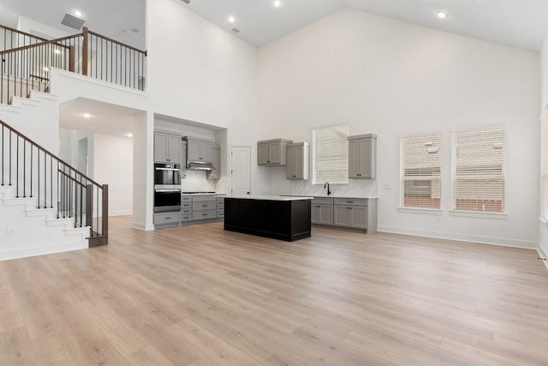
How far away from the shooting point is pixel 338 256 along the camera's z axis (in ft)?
14.5

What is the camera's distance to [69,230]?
4.79 meters

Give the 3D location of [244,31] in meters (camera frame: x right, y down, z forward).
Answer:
(-0.94, -4.82, 8.91)

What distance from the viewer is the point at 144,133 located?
710 cm

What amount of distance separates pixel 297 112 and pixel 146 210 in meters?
5.11

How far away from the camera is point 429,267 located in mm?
3895

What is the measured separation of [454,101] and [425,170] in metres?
1.54

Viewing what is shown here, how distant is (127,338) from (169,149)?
6.17 m

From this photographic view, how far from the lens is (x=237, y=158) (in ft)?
29.3

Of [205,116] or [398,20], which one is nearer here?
[398,20]

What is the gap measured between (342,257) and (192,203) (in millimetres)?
5033

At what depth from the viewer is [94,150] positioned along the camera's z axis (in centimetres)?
992

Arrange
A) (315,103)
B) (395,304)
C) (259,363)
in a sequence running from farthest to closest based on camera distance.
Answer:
(315,103) → (395,304) → (259,363)

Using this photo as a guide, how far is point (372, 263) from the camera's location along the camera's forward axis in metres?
4.04

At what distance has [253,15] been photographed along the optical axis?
8.07 meters

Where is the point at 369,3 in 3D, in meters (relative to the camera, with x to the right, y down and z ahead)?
(2.23, -4.21, 6.55)

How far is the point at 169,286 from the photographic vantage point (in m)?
3.08

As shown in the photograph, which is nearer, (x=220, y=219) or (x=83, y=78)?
(x=83, y=78)

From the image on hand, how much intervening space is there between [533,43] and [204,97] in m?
7.35

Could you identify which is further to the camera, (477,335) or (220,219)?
(220,219)

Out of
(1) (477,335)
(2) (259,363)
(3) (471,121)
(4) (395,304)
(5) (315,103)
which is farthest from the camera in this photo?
(5) (315,103)

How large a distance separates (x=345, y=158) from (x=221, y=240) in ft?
13.2

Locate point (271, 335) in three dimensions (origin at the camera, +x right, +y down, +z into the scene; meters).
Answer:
(-0.02, 1.13, 2.08)
